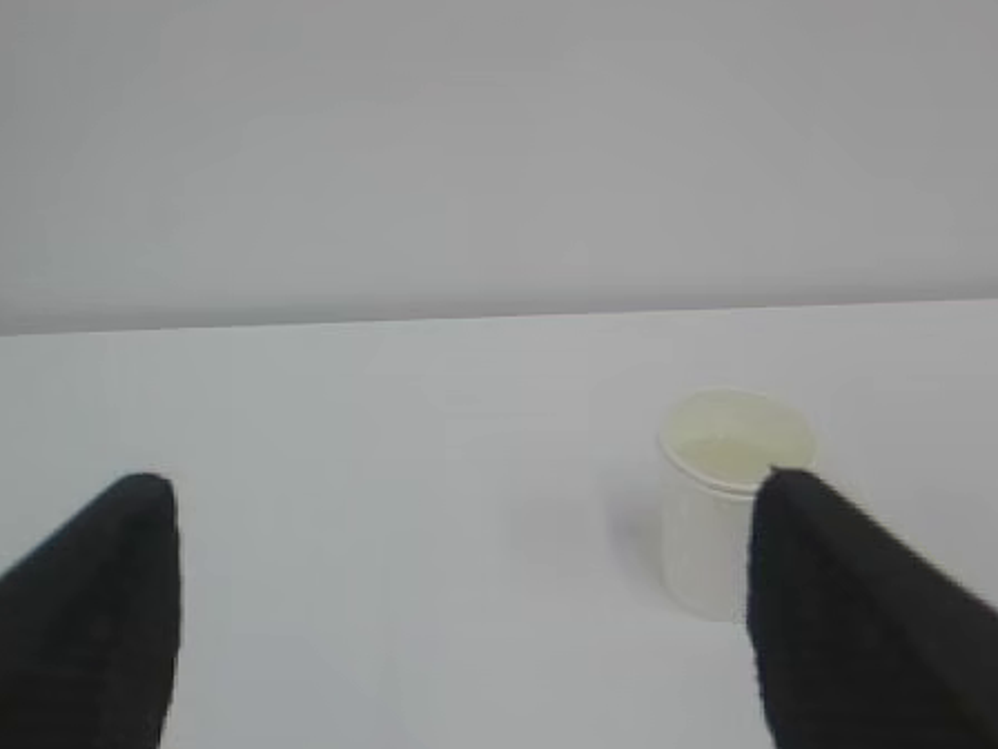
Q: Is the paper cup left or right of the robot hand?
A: From the hand's current position, the paper cup is to the right.
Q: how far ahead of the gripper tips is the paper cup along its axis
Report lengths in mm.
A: The forward offset of the paper cup from the gripper's fingertips along the gripper's axis is 359mm.
